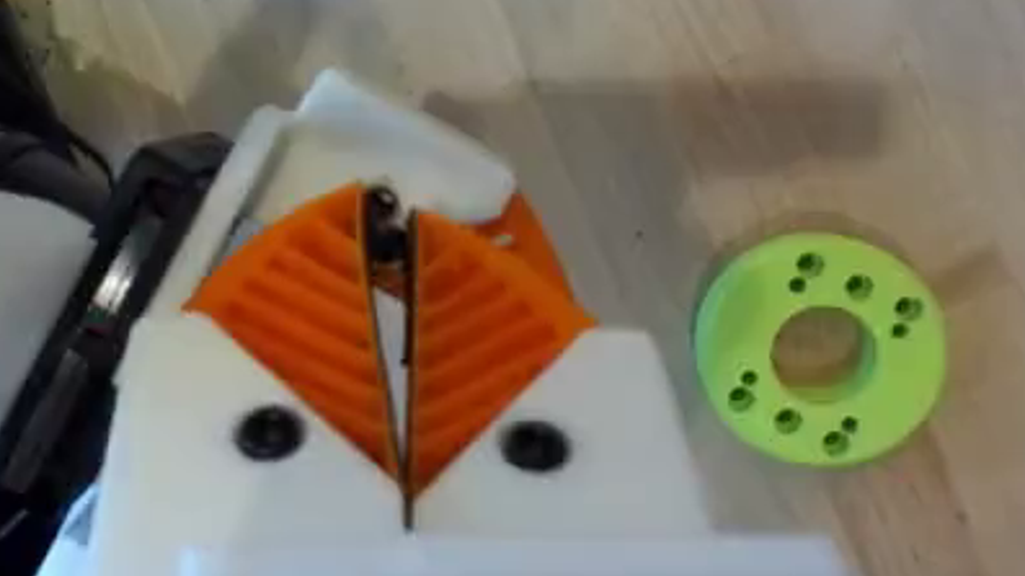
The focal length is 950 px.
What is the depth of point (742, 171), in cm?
37.1
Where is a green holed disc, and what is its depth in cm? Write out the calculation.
Location: (817, 347)
Opposite edges: (695, 349), (943, 349)
Span in pixels = 943 - 695 = 248 px
Actual span ≈ 8.8 cm
Distance from the camera = focal length · actual span / span in pixels = 950 · 8.8 / 248 = 33.7 cm
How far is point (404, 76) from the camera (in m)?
0.390
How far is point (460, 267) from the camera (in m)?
0.175
